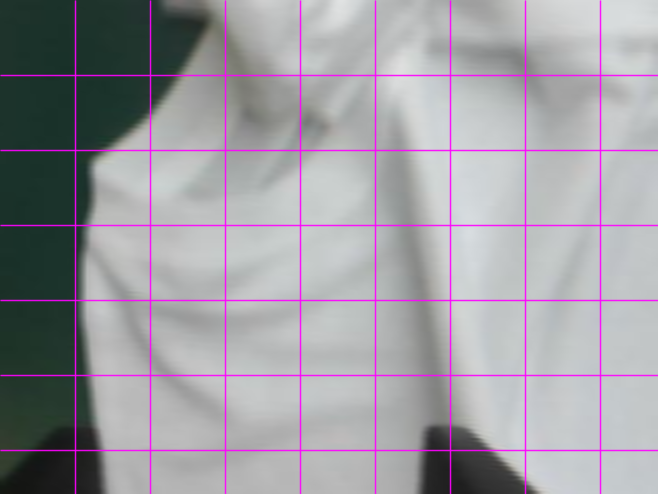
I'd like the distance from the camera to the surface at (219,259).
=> about 27.9 cm
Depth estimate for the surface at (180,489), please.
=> about 28.3 cm
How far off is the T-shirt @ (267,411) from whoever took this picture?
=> about 28.1 cm
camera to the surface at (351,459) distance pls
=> about 28.0 cm
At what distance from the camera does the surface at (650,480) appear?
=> about 28.0 cm
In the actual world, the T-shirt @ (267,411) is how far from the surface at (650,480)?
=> about 12.1 cm
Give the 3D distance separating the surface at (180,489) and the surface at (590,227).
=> about 16.0 cm
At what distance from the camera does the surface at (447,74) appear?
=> about 29.5 cm
